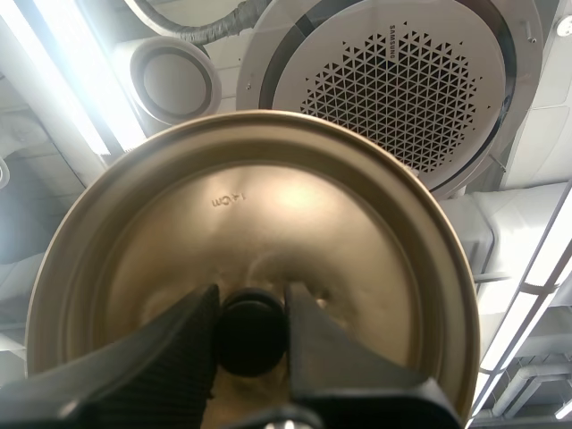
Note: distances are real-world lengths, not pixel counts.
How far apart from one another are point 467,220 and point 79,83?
2.040m

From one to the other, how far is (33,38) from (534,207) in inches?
97.81

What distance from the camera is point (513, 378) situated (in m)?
3.854

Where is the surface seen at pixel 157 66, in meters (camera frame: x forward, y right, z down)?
(1.129, -0.440, -0.482)

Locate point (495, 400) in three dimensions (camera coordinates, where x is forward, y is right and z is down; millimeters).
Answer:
(4300, 2539, 2343)

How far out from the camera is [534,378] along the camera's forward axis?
3.767m

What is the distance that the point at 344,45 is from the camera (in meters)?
1.031

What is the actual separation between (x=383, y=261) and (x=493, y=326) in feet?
8.328

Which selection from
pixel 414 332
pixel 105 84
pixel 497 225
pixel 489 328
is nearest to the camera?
pixel 414 332

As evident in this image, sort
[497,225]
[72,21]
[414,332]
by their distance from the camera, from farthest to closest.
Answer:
1. [497,225]
2. [72,21]
3. [414,332]

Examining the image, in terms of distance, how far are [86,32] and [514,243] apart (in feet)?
7.248

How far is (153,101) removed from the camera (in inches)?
47.45

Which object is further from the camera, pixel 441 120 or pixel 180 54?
pixel 441 120

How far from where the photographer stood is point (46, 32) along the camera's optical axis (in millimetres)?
1049

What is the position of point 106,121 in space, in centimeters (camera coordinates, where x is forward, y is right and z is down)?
(126.2, -67.9, -33.9)

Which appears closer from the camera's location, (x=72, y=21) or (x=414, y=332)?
(x=414, y=332)

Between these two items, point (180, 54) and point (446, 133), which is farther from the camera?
point (446, 133)

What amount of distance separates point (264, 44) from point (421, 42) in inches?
18.49

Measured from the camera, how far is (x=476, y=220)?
2.056m

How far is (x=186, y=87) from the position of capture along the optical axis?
1176 mm

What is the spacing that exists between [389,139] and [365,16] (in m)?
0.438

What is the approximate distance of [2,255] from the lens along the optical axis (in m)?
2.078

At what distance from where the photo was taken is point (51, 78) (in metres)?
1.140
